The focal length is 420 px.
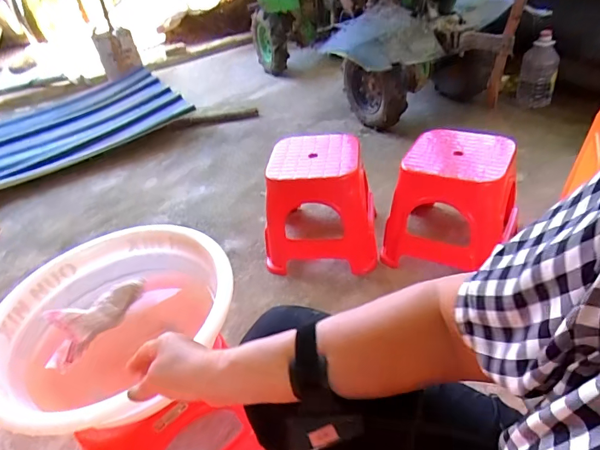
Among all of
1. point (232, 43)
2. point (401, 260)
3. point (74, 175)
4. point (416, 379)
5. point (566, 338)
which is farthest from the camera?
point (232, 43)

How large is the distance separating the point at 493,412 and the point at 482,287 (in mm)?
176

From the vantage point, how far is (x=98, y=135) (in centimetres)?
213.2

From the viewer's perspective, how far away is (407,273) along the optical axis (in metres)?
1.167

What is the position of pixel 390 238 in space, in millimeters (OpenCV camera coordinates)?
(265, 41, 1233)

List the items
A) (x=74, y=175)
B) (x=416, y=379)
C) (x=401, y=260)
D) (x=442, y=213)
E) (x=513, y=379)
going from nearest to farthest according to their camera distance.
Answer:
(x=513, y=379)
(x=416, y=379)
(x=401, y=260)
(x=442, y=213)
(x=74, y=175)

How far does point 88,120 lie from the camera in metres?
2.293

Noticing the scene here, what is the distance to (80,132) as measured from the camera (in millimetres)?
2201

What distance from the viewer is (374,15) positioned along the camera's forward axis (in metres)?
1.733

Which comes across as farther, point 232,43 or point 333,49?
point 232,43

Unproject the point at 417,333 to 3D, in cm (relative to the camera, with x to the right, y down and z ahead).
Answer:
(10.2, 9.4, 36.4)

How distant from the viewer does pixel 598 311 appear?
213 mm

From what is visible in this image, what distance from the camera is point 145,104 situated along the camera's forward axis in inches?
85.54

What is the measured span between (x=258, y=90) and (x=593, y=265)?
247.6cm

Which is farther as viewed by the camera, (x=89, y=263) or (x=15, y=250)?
(x=15, y=250)

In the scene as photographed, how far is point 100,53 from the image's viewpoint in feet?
8.239

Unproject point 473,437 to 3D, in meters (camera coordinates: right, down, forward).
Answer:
(0.144, 0.176, 0.347)

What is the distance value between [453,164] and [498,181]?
12.2 cm

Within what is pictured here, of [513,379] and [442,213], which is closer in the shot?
[513,379]

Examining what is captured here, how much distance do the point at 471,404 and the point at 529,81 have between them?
2.127m

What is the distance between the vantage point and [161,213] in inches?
61.61

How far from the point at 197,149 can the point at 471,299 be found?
1.769 meters

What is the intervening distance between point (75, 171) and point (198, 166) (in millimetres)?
565
